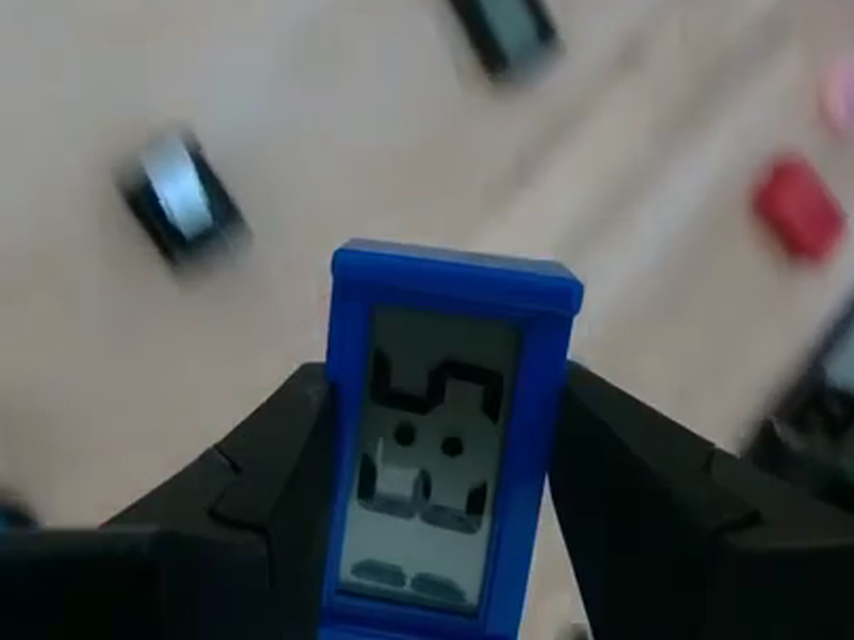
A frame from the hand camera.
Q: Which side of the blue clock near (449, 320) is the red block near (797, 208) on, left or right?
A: right
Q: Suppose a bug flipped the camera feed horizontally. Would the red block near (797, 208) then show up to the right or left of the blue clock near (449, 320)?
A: left
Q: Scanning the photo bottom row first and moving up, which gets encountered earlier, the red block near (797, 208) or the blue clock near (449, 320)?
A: the blue clock
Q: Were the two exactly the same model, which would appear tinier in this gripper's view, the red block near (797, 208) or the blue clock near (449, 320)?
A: the red block
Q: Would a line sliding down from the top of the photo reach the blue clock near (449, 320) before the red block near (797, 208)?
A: no
